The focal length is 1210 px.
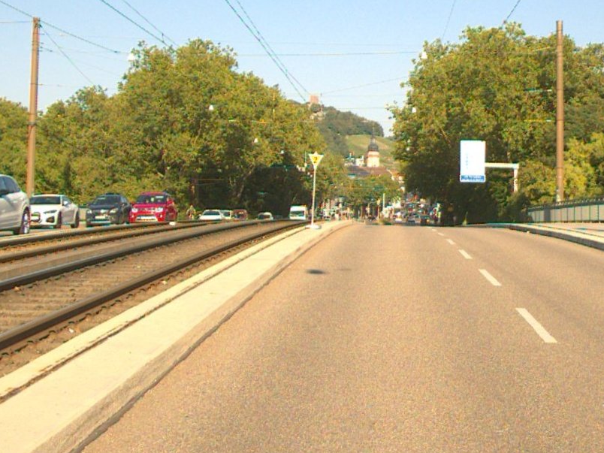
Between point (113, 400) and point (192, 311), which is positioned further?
point (192, 311)

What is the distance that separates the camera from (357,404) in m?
8.05

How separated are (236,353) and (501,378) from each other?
2414 mm

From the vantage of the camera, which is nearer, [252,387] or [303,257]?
[252,387]

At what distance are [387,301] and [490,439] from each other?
289 inches

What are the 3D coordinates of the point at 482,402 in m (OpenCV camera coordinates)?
(1.22, 1.13, 8.17)

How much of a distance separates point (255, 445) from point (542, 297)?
8.60 meters

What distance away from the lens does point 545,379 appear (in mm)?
9061

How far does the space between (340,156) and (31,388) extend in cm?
2556

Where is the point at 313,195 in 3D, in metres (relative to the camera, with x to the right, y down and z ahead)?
(0.33, -0.80, 33.20)

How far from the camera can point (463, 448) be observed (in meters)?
6.81

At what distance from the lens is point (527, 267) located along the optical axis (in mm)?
19805

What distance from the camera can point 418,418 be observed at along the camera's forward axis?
24.9ft

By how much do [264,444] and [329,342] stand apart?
4039 mm

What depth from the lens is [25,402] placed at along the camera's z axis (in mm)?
7326

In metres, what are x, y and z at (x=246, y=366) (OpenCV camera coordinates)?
(-0.44, 1.05, 9.74)

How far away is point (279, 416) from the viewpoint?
7.60 meters

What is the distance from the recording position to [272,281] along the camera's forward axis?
55.2ft

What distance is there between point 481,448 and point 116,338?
4.03m

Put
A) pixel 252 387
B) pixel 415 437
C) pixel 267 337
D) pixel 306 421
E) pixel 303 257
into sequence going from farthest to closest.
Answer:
pixel 303 257
pixel 267 337
pixel 252 387
pixel 306 421
pixel 415 437

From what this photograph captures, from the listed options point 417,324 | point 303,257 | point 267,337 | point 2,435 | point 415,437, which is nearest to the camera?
point 2,435

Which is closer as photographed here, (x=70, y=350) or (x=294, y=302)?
(x=70, y=350)

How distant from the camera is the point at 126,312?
13.1m
